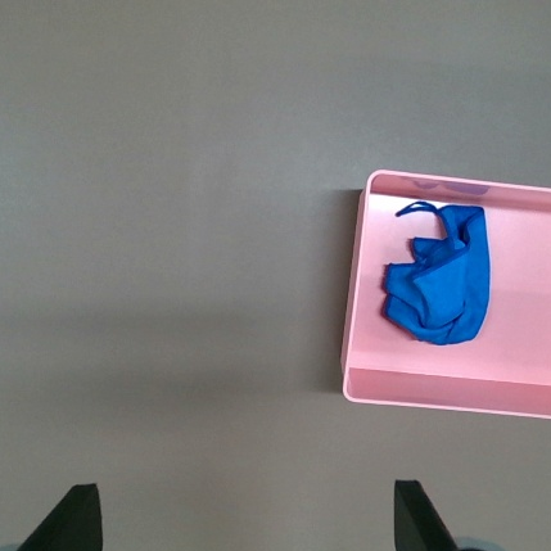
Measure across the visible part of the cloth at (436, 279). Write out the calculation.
Physical size ≈ 16.3 cm
Edges: (431, 343), (443, 206)
Apparent size = sqrt((443 - 431)^2 + (343 - 206)^2) = 138 px
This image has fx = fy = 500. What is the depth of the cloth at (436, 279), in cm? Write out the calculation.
Depth = focal length * physical size / apparent size = 500 * 16.3 / 138 = 59.1 cm
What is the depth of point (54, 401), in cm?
63.8
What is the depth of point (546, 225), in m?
0.599
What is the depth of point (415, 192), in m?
0.567
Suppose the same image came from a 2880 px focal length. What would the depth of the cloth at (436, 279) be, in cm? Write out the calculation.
Depth = focal length * physical size / apparent size = 2880 * 16.3 / 138 = 340.2 cm
